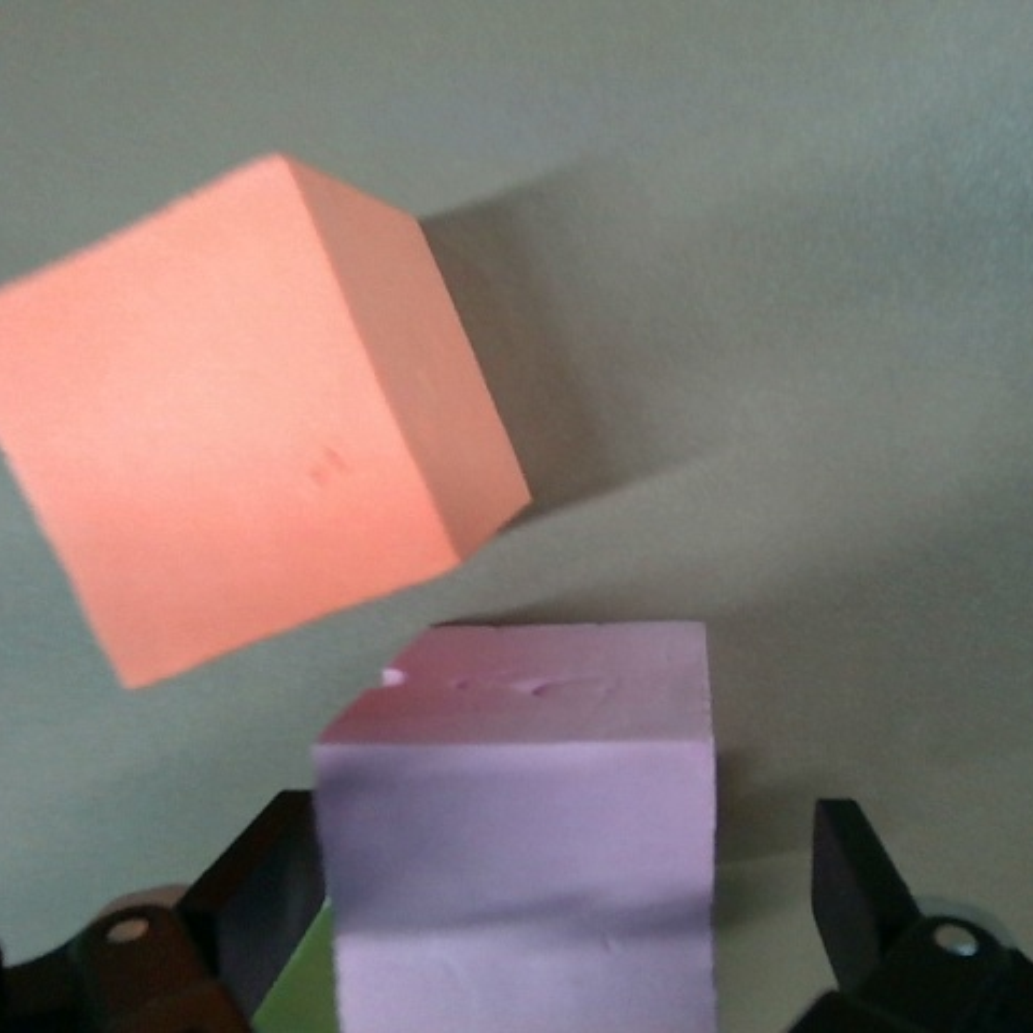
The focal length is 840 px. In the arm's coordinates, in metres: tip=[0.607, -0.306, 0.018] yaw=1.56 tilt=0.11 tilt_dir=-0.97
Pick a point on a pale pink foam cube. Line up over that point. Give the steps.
Pale pink foam cube: at (519, 851)
Where the gripper would land: (569, 841)
Gap right in the picture ≈ -0.002 m
Gap up in the picture ≈ 0.018 m
Picture right, in the arm's axes = (cos(yaw), sin(yaw)) = (cos(1.56), sin(1.56)) = (0.011, 1.000)
Picture up, in the arm's axes = (-sin(yaw), cos(yaw)) = (-1.000, 0.011)
Move = gap right * picture right + gap up * picture up = -0.002 * (0.011, 1.000) + 0.018 * (-1.000, 0.011) = (-0.018, -0.002) m
Goal = tip + move = (0.607, -0.306) + (-0.018, -0.002) = (0.589, -0.308) m
Length of the move = sqrt((-0.018)^2 + (-0.002)^2) = 0.018 m
Lined up to begin with (within 0.02 m)? 0.018 < 0.02, so yes
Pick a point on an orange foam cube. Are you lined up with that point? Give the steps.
Orange foam cube: at (231, 412)
Where the gripper would land: (569, 841)
Gap right in the picture ≈ -0.041 m
Gap up in the picture ≈ 0.086 m
Picture right, in the arm's axes = (cos(yaw), sin(yaw)) = (cos(1.56), sin(1.56)) = (0.011, 1.000)
Picture up, in the arm's axes = (-sin(yaw), cos(yaw)) = (-1.000, 0.011)
Move = gap right * picture right + gap up * picture up = -0.041 * (0.011, 1.000) + 0.086 * (-1.000, 0.011) = (-0.086, -0.040) m
Goal = tip + move = (0.607, -0.306) + (-0.086, -0.040) = (0.521, -0.346) m
Length of the move = sqrt((-0.086)^2 + (-0.040)^2) = 0.095 m
Lined up (within 0.02 m)? 0.095 >= 0.02, so no
